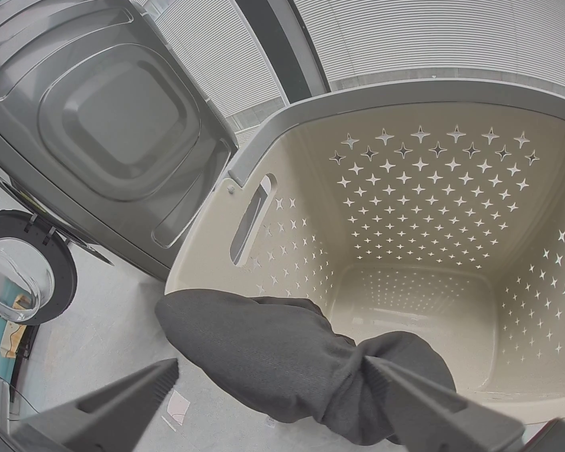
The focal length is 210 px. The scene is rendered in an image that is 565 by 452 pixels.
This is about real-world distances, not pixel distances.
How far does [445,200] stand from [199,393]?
62.7 centimetres

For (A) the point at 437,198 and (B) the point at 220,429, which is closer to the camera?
(A) the point at 437,198

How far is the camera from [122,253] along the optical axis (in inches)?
10.86

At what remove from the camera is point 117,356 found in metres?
0.545

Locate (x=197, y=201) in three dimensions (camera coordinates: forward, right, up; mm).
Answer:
(415, -176, 54)

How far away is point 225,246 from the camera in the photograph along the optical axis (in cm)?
17.7

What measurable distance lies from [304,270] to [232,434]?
1.277 ft

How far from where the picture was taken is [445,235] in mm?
288

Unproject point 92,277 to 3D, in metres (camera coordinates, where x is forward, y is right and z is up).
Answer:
(1.012, -1.252, -0.301)

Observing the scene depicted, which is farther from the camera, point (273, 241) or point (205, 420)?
point (205, 420)

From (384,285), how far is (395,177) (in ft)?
0.787

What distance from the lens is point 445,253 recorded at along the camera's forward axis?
1.034ft

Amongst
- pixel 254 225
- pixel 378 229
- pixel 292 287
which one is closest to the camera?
pixel 254 225

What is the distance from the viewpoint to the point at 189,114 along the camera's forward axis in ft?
1.286

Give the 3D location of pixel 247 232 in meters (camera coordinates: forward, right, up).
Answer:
(0.215, -0.036, -0.006)

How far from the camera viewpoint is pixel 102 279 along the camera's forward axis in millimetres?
939

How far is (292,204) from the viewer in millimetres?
271

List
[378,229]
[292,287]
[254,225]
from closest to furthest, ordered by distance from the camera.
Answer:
[254,225] < [292,287] < [378,229]

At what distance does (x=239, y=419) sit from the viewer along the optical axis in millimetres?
315

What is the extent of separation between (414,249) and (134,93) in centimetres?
57.3

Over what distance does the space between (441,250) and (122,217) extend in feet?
1.772

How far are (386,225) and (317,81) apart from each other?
436 mm

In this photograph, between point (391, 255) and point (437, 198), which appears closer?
point (437, 198)
